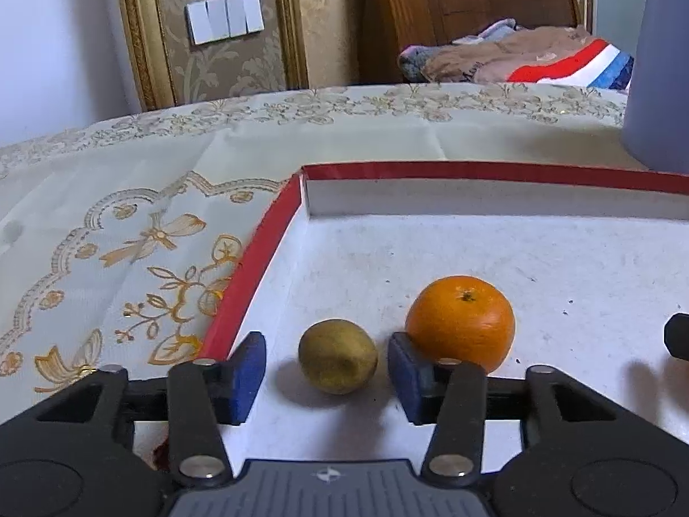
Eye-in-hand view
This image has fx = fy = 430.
Should someone behind the camera, looking the same way, grab the tall blue jug with their right or left hand if they want to reach across their body?
Left.
Suppose you list the objects from nearest to farthest relative to the camera. Is the tall blue jug listed later than the small brown-green round fruit at (336, 352)?
Yes.
Advising a photographer using on-camera flash on two matching objects: which risks being underexposed, the tall blue jug or the orange at (462, 319)?
The tall blue jug.
If I push the orange at (462, 319) from its right side, will it move away from the centre or toward the centre of the photo?
Toward the centre.
Which way does the small brown-green round fruit at (336, 352) slide in the picture if it's pulled toward the tall blue jug, left or right?
Right.
